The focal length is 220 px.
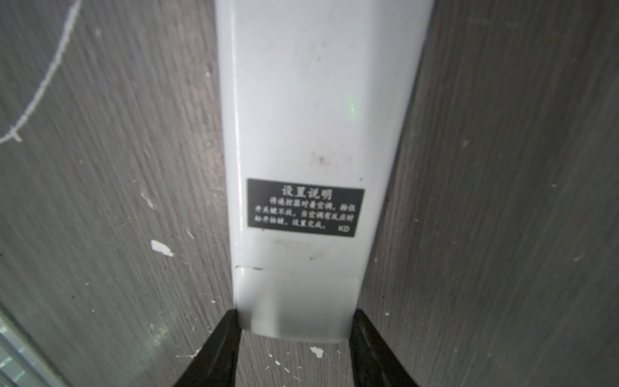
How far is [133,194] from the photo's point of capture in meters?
0.090

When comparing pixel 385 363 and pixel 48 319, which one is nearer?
pixel 385 363

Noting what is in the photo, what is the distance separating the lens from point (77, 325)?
0.419ft

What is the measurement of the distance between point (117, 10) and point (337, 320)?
0.405 ft

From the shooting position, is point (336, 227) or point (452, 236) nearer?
point (336, 227)

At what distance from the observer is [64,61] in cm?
7.0

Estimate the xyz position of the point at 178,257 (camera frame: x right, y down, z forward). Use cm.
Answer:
(-6.4, 2.9, 10.4)

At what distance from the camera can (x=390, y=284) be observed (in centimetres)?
11.0

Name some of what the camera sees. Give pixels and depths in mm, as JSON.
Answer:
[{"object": "remote control", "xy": [310, 97], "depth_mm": 59}]

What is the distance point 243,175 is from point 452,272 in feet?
0.339

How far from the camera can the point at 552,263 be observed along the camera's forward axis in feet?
0.342

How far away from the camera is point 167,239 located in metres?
0.100

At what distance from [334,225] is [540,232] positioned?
0.091m

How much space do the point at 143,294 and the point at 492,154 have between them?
0.173m

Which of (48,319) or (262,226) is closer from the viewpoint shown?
(262,226)

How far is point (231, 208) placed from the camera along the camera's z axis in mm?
72

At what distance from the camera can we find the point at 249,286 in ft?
0.267

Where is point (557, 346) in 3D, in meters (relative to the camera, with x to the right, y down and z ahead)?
(0.133, 0.077, 0.128)
